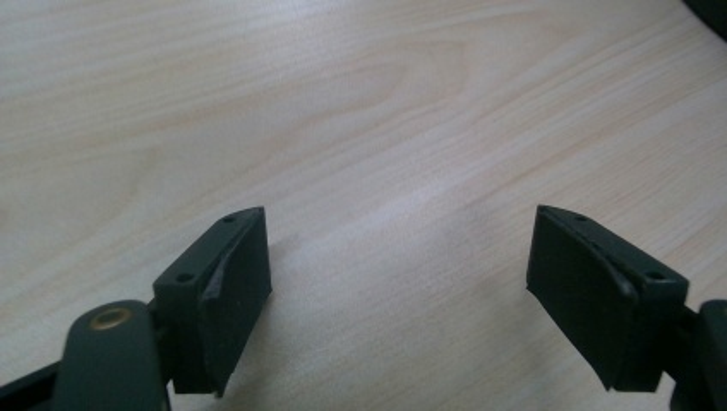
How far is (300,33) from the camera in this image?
0.151 metres

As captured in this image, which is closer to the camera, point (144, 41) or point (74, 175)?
point (74, 175)

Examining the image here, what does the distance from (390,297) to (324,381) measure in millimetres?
29

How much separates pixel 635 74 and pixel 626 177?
5.7cm

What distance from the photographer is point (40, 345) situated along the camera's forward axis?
9.6 centimetres

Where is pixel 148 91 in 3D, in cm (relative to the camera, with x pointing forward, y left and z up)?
(13.2, 7.7, 4.1)

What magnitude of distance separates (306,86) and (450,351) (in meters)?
0.104

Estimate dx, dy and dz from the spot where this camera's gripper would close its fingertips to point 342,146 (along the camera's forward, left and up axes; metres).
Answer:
(0.017, 0.017, 0.028)

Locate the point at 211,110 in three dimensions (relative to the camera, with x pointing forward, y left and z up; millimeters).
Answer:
(131, 54, 34)

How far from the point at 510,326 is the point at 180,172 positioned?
11.4 cm

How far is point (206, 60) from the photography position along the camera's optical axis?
0.140m

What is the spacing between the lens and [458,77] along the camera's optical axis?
5.92 inches

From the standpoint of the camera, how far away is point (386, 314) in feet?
0.357

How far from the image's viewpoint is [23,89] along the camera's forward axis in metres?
0.126

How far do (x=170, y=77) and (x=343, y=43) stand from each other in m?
0.067

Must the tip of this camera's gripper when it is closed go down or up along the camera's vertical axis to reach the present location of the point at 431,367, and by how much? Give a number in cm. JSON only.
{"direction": "down", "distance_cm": 3.8}

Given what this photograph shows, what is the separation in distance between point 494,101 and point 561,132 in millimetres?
29

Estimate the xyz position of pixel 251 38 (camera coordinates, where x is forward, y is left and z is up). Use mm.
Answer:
(147, 45, 67)

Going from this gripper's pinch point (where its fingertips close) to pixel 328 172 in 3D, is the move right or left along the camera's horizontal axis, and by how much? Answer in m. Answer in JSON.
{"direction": "left", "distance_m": 0.022}

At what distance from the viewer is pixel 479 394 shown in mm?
103

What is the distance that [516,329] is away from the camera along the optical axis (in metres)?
0.111

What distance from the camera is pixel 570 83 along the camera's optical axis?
15.6 centimetres

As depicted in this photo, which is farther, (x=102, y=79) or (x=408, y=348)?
(x=102, y=79)

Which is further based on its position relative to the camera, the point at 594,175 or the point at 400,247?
the point at 594,175

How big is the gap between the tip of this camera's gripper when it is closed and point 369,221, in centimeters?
1.1
